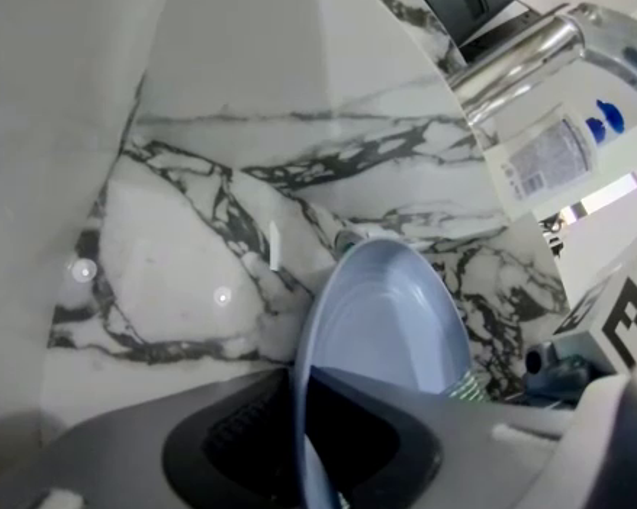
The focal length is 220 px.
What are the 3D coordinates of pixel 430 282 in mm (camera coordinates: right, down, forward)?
(118, 28, 221)

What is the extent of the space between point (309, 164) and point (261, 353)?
126 millimetres

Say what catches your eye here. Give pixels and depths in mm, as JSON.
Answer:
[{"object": "plate", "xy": [385, 324], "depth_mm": 177}]

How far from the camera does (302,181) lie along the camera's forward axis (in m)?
0.163

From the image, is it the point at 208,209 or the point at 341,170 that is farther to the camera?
the point at 341,170

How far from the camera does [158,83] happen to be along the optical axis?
0.078 m

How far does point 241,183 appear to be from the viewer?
14.3 centimetres

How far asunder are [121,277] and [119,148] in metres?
0.075

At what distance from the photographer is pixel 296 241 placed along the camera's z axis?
0.509ft

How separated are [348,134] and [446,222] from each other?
0.167m

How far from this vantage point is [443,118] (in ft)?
0.396

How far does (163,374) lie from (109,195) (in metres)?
0.091

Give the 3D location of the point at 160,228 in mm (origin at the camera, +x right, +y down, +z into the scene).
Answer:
(-79, -14, 92)

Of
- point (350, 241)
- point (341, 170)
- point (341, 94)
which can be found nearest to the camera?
point (341, 94)

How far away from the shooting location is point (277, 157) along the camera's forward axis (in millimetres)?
140

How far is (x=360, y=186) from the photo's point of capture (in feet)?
0.571

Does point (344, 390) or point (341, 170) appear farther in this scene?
point (341, 170)

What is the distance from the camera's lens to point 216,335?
0.091 metres
